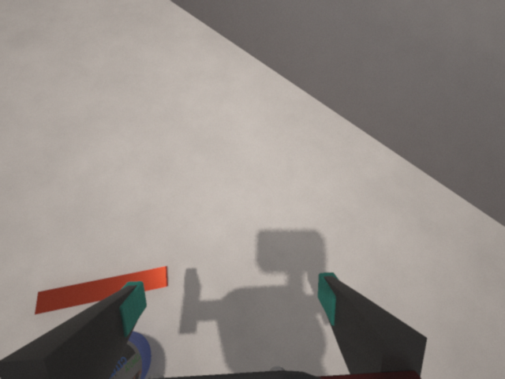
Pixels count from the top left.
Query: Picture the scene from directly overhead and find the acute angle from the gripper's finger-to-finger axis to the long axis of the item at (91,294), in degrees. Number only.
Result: 9
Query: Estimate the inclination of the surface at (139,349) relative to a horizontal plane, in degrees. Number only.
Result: 89
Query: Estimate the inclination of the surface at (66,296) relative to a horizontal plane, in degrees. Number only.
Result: 0
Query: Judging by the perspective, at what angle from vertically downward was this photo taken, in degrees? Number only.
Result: 19
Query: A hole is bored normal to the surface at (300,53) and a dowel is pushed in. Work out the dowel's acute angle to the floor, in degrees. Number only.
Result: 0
